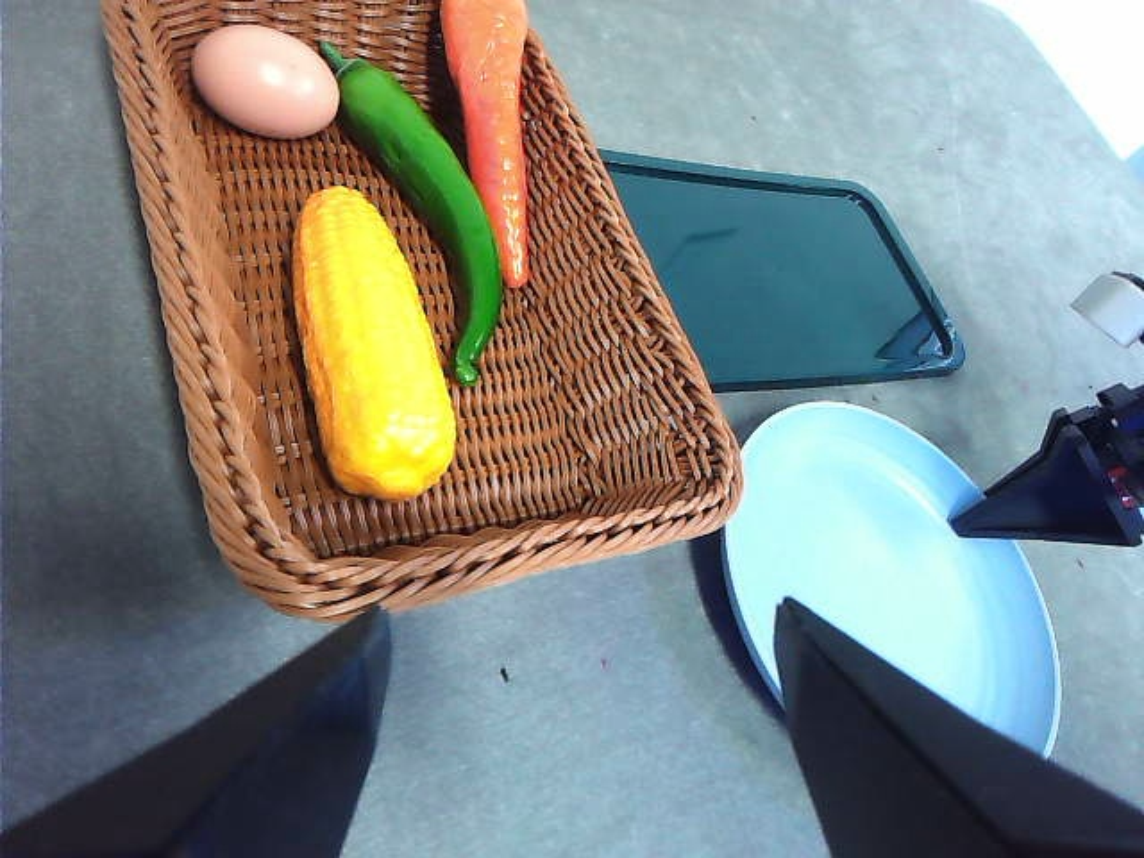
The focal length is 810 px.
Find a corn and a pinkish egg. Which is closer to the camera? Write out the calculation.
Corn: at (372, 342), depth ≈ 28.9 cm
Pinkish egg: at (265, 81), depth ≈ 35.6 cm
Compare the depths: 28.9 < 35.6
Closer to the camera: corn
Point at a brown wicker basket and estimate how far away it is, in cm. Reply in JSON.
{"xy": [538, 556], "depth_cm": 26.7}
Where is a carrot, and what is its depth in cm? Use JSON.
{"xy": [492, 126], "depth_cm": 39.0}
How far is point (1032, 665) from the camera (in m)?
0.424
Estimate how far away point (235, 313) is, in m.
0.315
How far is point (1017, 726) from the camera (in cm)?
40.2
